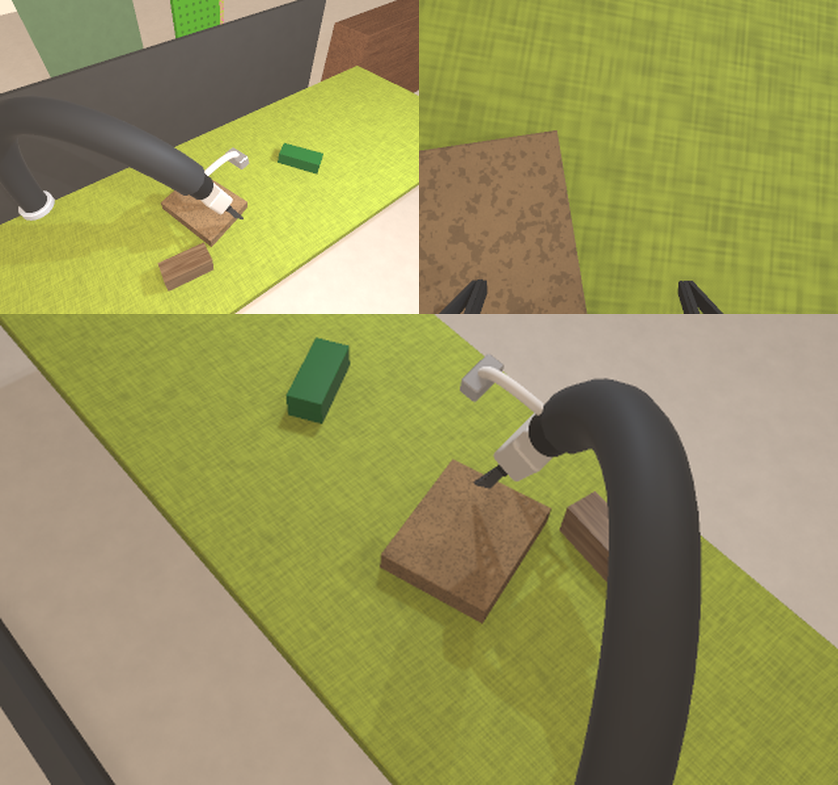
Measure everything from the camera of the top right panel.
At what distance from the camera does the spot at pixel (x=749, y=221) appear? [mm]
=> 212
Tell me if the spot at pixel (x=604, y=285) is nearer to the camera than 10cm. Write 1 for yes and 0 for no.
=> 0
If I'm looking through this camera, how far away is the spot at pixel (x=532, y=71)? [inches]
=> 7.6
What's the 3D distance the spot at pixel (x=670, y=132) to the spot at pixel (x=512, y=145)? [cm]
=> 8.4
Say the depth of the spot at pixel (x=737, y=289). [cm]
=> 20.7
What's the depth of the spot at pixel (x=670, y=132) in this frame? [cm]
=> 20.7
